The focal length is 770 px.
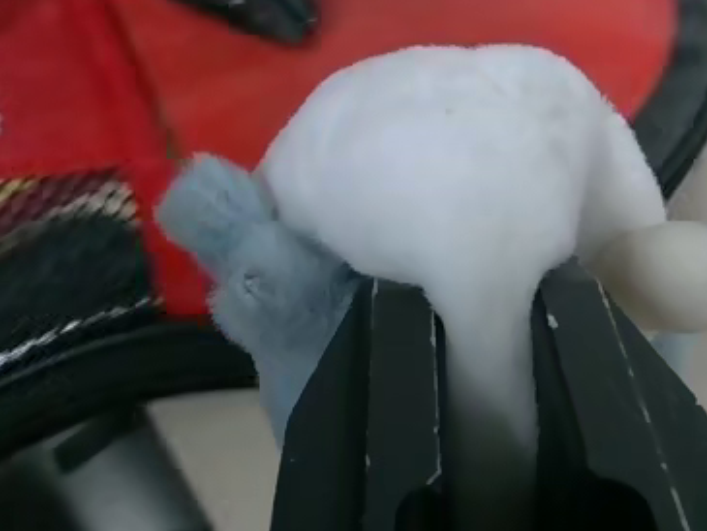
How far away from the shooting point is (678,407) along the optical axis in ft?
0.218

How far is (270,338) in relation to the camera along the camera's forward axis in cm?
9.4

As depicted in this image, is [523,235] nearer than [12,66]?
Yes

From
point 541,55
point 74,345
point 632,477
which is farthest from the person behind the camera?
point 74,345

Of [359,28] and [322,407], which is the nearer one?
[322,407]

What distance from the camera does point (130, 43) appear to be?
0.183 m

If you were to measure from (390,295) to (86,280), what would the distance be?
113mm

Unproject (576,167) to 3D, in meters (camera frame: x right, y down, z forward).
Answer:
(0.025, -0.011, 0.085)

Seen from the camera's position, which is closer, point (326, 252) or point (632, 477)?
point (632, 477)

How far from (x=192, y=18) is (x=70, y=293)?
71mm

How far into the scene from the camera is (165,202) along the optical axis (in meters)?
0.103

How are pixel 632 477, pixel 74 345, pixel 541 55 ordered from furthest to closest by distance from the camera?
pixel 74 345 > pixel 541 55 > pixel 632 477

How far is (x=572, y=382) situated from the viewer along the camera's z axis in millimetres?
67

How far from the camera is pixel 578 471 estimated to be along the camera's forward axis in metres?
0.062

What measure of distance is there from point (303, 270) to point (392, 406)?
0.031 m

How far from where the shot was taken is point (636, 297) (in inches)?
3.56

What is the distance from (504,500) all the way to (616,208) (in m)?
0.039

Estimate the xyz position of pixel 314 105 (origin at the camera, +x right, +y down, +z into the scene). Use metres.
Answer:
(-0.005, -0.020, 0.095)

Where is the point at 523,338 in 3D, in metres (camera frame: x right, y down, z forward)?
(0.016, 0.007, 0.074)

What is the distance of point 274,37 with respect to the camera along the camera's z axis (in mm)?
174

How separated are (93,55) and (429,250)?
0.454 ft

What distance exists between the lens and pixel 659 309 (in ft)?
0.297
